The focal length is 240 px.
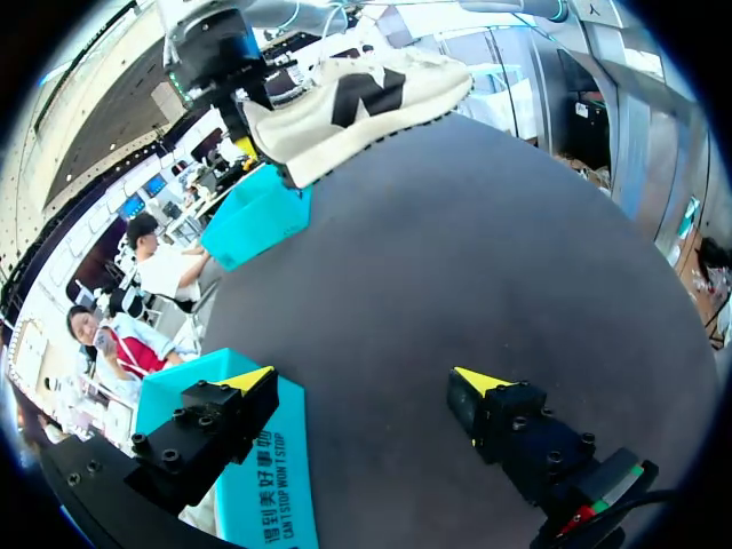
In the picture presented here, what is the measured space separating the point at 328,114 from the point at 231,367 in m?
0.28

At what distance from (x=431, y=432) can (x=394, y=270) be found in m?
0.25

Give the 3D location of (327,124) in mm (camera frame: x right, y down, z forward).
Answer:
(-36, -156, 203)

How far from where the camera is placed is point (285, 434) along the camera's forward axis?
23.7cm

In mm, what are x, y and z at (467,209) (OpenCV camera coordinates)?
(191, -130, 405)

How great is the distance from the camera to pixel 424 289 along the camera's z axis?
34.2 cm

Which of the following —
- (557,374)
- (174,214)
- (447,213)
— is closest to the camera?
(557,374)

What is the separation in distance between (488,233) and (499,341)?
185 millimetres

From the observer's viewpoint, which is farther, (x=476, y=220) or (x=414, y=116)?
(x=476, y=220)

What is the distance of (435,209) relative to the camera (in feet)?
1.45

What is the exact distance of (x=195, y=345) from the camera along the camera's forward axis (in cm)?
188.1

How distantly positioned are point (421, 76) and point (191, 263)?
1689mm

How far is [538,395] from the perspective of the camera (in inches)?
2.39

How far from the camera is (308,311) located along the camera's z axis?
0.41 meters

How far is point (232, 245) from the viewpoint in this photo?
23.47 inches

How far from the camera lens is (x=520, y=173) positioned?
40.5 cm

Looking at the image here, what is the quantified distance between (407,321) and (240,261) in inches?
21.18

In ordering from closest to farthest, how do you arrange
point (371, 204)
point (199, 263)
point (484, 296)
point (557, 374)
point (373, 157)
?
point (557, 374) < point (484, 296) < point (371, 204) < point (373, 157) < point (199, 263)

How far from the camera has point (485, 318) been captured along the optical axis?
275 mm

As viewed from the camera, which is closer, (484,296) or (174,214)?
(484,296)

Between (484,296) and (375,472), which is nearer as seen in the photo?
(375,472)

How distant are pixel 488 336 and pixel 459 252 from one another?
14.8cm

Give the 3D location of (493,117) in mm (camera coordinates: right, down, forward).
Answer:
(1200, -1509, 1621)
